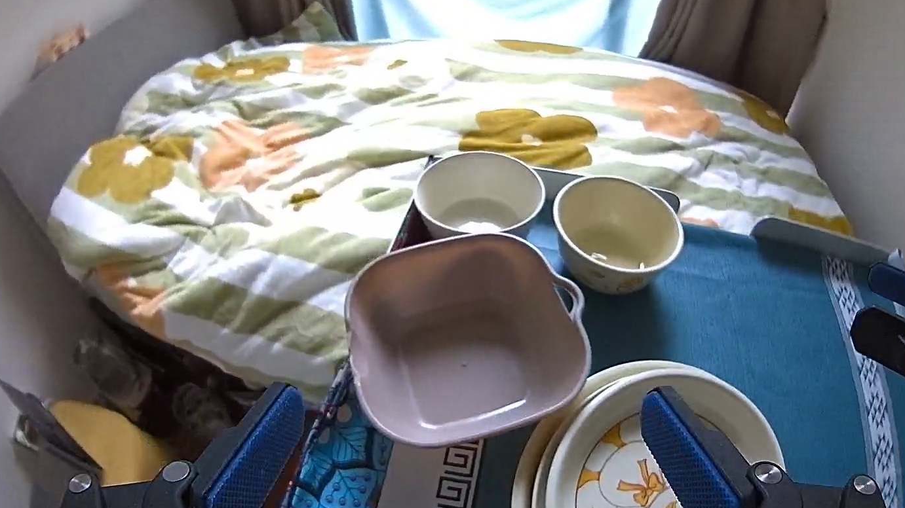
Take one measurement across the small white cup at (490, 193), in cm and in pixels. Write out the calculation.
True span ≈ 12.2 cm
Edge pixels: (414, 195), (544, 193)
Apparent span = √((544 − 414)² + (195 − 193)²) = 130 px
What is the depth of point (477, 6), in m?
1.283
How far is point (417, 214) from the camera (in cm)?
37.2
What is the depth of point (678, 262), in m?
0.386
